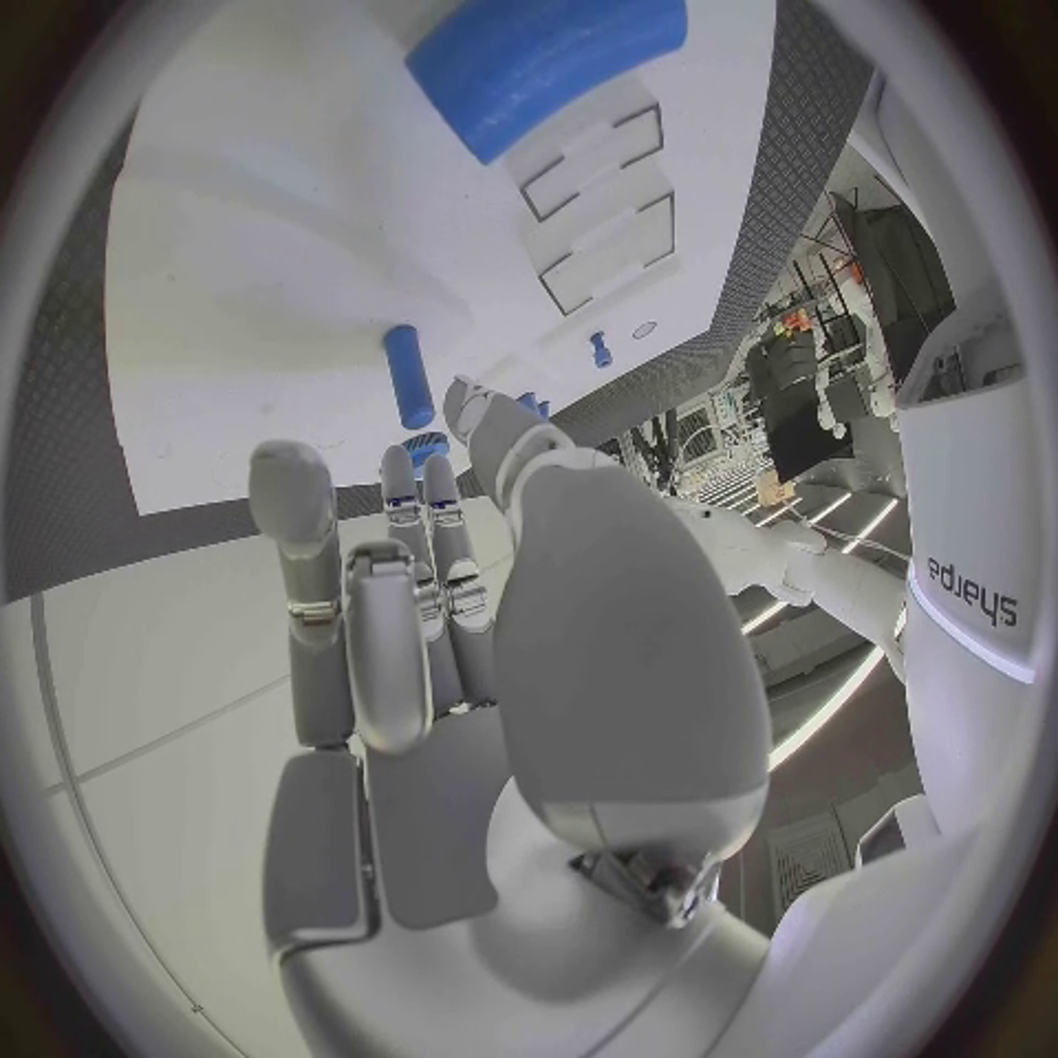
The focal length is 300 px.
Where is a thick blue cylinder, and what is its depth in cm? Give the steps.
Position in the image: (413, 395)
Edges: (398, 327), (420, 428)
Size in the image = √((420 - 398)² + (428 - 327)²) = 103 px
Physical size ≈ 4.5 cm
Distance = focal length · physical size / size in the image = 300 · 4.5 / 103 = 13.1 cm
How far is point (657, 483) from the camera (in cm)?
75.4
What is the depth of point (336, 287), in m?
0.094
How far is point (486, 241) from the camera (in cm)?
10.7
